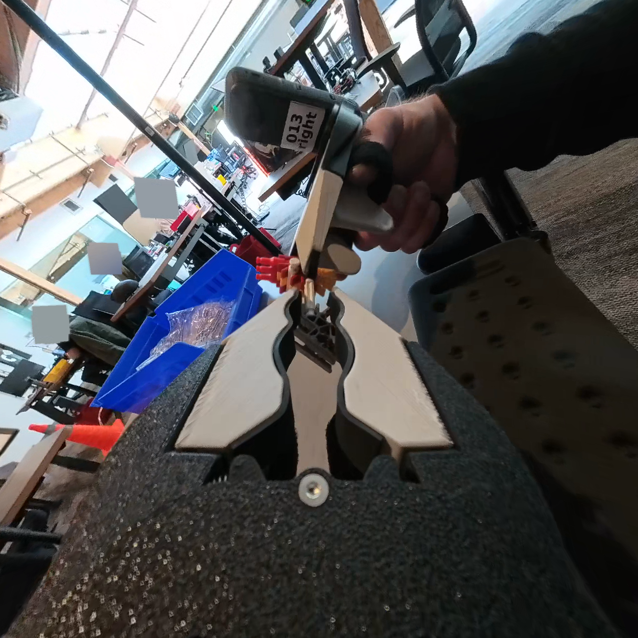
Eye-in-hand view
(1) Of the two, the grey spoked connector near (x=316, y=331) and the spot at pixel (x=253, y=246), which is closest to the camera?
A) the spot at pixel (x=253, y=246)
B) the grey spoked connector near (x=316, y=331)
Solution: B
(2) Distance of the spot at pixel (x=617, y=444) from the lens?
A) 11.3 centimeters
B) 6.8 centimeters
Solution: A
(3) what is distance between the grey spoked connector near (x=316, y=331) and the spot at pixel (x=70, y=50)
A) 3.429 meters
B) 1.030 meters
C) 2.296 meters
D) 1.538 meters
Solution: D
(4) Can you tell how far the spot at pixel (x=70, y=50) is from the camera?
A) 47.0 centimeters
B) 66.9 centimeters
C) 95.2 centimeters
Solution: C
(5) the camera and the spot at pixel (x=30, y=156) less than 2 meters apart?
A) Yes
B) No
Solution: B
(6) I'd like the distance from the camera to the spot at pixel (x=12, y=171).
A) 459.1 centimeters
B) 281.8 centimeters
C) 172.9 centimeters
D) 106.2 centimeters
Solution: A
